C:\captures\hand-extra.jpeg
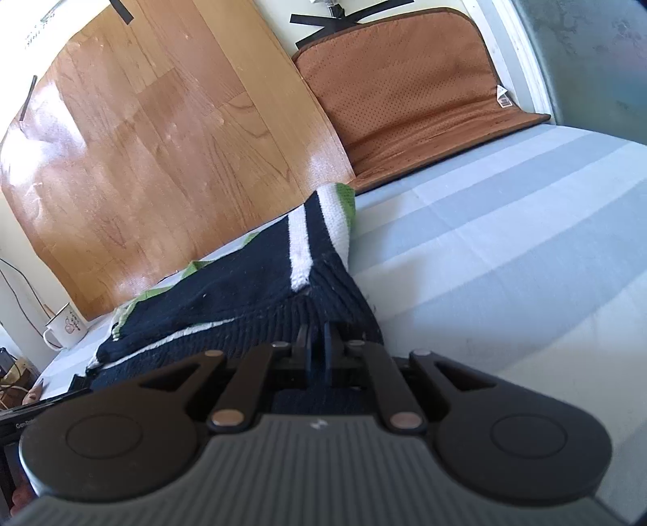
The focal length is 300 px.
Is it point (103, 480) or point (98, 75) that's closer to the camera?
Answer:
Point (103, 480)
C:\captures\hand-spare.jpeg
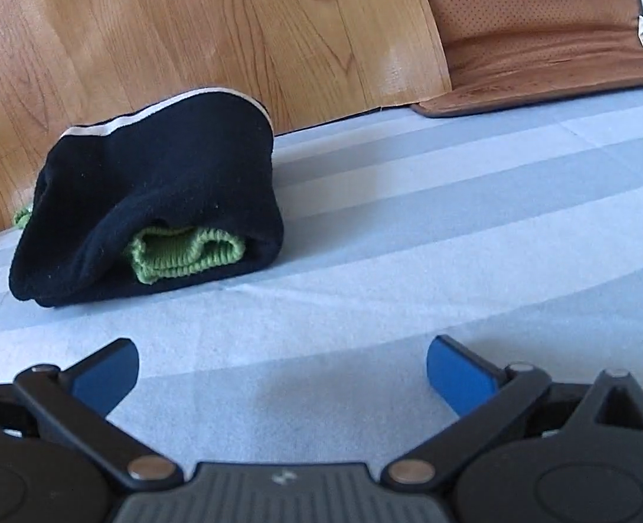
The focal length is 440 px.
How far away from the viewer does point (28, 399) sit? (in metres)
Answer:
0.070 m
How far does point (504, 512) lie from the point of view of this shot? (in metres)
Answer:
0.049 m
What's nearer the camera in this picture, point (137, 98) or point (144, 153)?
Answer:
Point (144, 153)
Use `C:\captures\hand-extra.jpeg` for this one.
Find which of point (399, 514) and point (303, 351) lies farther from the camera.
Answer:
Point (303, 351)
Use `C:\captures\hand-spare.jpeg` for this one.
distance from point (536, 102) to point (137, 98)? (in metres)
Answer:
0.420 m
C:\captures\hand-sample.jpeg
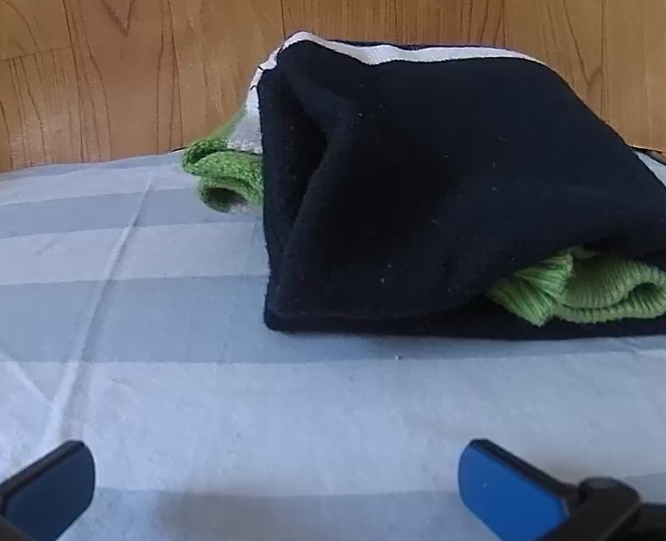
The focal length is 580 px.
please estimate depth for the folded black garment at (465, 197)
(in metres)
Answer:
0.213 m
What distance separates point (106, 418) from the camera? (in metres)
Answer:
0.189 m
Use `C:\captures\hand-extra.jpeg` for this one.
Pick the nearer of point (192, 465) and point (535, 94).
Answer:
Point (192, 465)
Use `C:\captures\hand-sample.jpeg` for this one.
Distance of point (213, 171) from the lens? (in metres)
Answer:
0.259 m
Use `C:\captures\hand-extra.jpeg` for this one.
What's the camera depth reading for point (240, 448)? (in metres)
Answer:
0.046 m
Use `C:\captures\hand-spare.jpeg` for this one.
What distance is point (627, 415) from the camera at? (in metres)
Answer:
0.071 m
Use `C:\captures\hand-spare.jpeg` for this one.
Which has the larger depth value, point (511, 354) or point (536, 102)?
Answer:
Point (536, 102)
